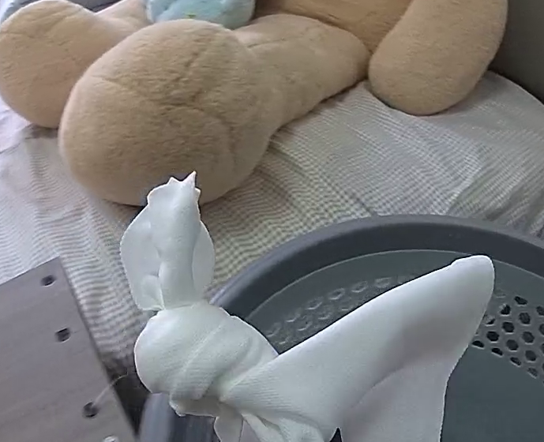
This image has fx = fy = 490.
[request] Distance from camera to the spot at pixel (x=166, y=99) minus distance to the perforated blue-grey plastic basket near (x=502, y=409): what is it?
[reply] ~52 mm
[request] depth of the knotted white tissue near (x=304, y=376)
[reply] ~107 mm
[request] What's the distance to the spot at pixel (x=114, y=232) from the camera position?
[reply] ~461 mm
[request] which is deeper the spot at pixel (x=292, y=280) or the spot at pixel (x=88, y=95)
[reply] the spot at pixel (x=88, y=95)
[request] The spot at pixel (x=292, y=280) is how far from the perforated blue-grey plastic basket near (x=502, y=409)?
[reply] ~184 mm
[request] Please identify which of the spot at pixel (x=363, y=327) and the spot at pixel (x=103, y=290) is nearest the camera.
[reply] the spot at pixel (x=363, y=327)
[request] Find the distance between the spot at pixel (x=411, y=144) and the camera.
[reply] ~591 mm
